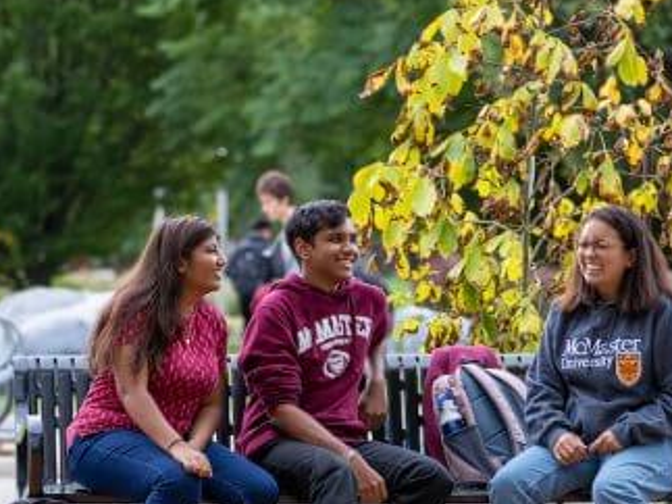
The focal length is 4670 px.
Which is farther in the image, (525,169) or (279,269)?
(279,269)

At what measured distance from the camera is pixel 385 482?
662 inches

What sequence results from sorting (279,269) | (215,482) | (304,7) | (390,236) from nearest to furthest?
(215,482) → (390,236) → (279,269) → (304,7)

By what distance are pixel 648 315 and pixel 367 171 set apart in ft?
9.87

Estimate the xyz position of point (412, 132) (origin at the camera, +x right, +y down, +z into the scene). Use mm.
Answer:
(328, -509, 19907)

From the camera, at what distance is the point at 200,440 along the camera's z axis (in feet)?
54.1

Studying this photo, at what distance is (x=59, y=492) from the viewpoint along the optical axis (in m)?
17.0

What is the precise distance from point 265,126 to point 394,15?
8.41ft

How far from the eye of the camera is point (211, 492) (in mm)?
16358

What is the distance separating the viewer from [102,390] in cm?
1655

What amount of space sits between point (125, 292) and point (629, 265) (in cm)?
187

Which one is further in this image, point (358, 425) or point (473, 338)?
point (473, 338)

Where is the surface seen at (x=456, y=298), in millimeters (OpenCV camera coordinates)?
(523, 203, 20260)

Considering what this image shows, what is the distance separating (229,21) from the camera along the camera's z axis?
74.7 metres

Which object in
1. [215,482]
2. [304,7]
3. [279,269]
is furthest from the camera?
[304,7]

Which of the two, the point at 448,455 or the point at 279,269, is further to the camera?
the point at 279,269

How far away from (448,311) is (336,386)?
143 inches

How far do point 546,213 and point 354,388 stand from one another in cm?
341

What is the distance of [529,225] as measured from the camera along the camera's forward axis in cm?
2052

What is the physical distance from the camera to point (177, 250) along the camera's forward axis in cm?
1636

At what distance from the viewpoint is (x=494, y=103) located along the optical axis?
20.5m

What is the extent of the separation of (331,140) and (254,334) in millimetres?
50517

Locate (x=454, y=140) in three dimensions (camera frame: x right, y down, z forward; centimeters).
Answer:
(50, -47, 1974)
